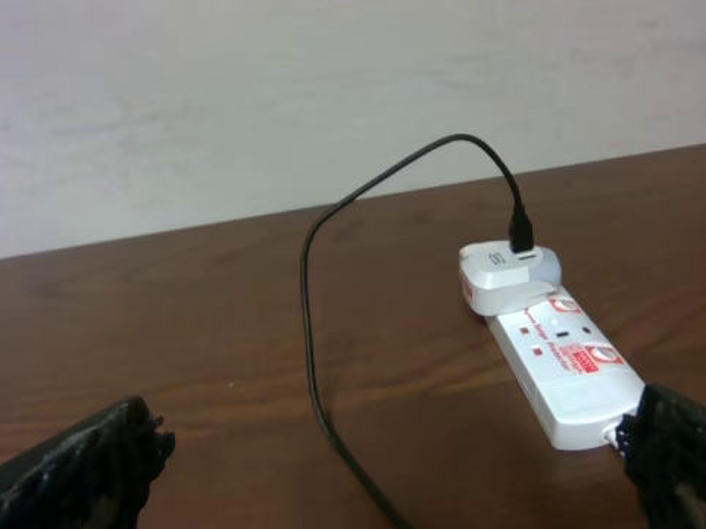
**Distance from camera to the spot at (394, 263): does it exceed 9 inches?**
Yes.

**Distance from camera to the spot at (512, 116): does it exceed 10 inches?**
Yes.

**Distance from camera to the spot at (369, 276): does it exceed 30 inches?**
No.

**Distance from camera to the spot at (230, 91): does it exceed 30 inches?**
No.

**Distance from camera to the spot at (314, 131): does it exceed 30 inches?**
No.

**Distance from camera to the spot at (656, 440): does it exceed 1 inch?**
Yes.

